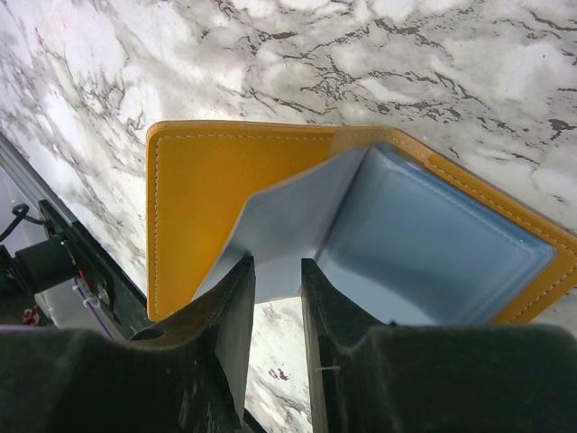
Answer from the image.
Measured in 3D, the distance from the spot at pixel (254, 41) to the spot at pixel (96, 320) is 55.8cm.
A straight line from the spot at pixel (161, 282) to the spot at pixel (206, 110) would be 10.2cm long.
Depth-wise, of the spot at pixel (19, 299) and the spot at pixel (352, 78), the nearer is the spot at pixel (352, 78).
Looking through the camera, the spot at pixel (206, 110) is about 19.7cm away.
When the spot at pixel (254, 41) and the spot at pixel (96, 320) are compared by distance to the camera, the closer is the spot at pixel (254, 41).
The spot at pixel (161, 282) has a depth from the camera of 14.4cm.
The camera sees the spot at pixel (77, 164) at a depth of 36.9cm.
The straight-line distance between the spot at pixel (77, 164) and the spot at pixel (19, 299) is 20.5cm.
